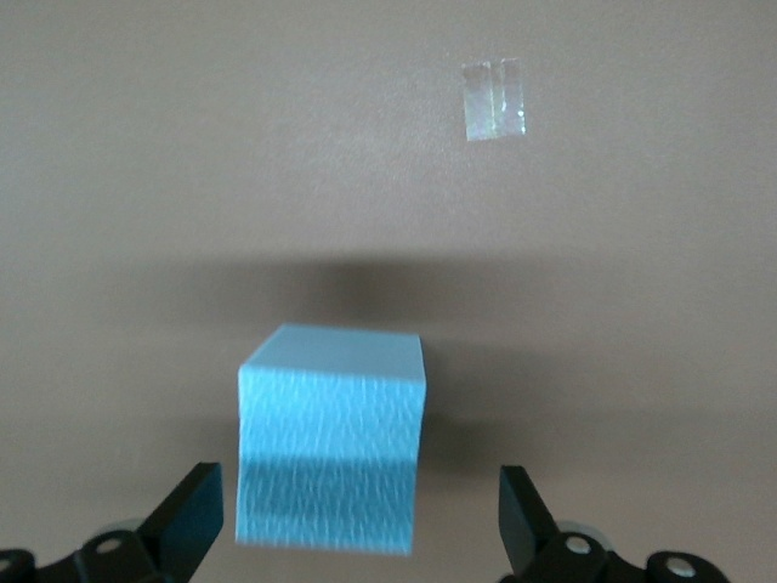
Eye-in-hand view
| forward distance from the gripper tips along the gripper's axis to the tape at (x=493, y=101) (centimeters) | 3.8 |
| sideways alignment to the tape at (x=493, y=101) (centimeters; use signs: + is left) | -5.1 |
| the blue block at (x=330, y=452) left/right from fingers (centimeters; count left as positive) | +0.9 |
